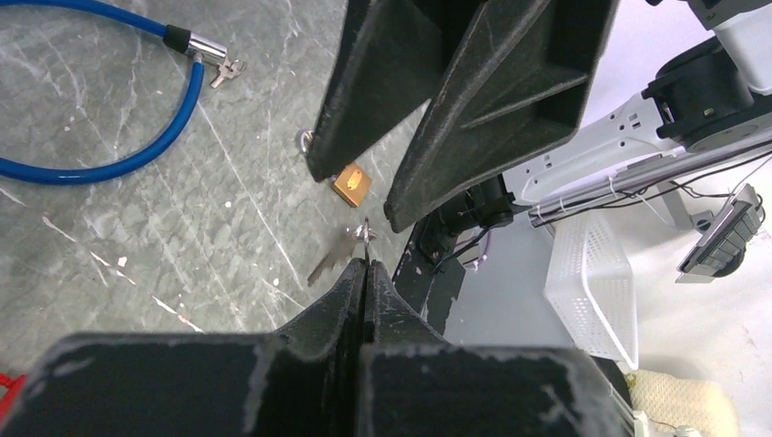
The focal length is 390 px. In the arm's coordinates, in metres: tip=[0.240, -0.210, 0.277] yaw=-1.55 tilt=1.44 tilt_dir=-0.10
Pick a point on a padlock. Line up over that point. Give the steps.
Padlock: pixel (351, 184)
Where the gripper would land: (165, 355)
Gap right in the picture: about 0.168 m
Gap up in the picture: about 0.241 m
Picture right, in the arm's axes = (cos(yaw), sin(yaw)) = (cos(-1.55), sin(-1.55)) = (0.021, -1.000)
Picture up, in the arm's axes = (-sin(yaw), cos(yaw)) = (1.000, 0.021)
Move = gap right * picture right + gap up * picture up = 0.168 * (0.021, -1.000) + 0.241 * (1.000, 0.021) = (0.245, -0.163) m
Goal = tip + move = (0.240, -0.210) + (0.245, -0.163) = (0.485, -0.373) m
Distance to move = sqrt(0.245^2 + (-0.163)^2) = 0.294 m
Lined up already (within 0.02 m)? 0.294 >= 0.02, so no
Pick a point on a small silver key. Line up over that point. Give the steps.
Small silver key: pixel (330, 261)
Where the gripper would land: (165, 355)
Gap right in the picture: about 0.152 m
Gap up in the picture: about 0.128 m
Picture right, in the arm's axes = (cos(yaw), sin(yaw)) = (cos(-1.55), sin(-1.55)) = (0.021, -1.000)
Picture up, in the arm's axes = (-sin(yaw), cos(yaw)) = (1.000, 0.021)
Move = gap right * picture right + gap up * picture up = 0.152 * (0.021, -1.000) + 0.128 * (1.000, 0.021) = (0.131, -0.149) m
Goal = tip + move = (0.240, -0.210) + (0.131, -0.149) = (0.371, -0.359) m
Distance to move = sqrt(0.131^2 + (-0.149)^2) = 0.198 m
Lined up already (within 0.02 m)? 0.198 >= 0.02, so no
